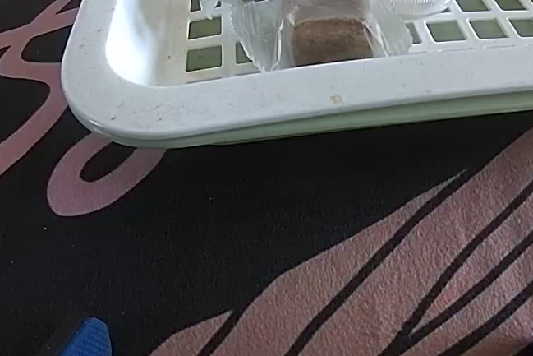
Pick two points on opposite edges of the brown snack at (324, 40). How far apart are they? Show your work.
Physical size ≈ 2.2 cm
Edges: (289, 45), (370, 35)
Apparent size = √((370 - 289)² + (45 - 35)²) = 82 px
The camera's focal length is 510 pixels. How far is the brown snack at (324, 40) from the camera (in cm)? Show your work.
Distance = focal length · physical size / apparent size = 510 · 2.2 / 82 = 13.7 cm
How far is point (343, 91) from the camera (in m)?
0.108
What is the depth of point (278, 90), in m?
0.109
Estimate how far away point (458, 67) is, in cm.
11.2
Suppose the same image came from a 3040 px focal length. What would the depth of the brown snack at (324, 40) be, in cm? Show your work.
Distance = focal length · physical size / apparent size = 3040 · 2.2 / 82 = 81.6 cm
